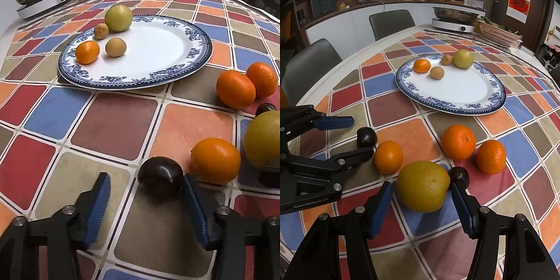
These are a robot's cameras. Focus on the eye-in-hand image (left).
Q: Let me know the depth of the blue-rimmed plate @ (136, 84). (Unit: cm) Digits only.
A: 16.7
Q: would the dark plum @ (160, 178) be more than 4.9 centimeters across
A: no
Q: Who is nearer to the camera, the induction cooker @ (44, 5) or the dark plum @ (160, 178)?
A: dark plum
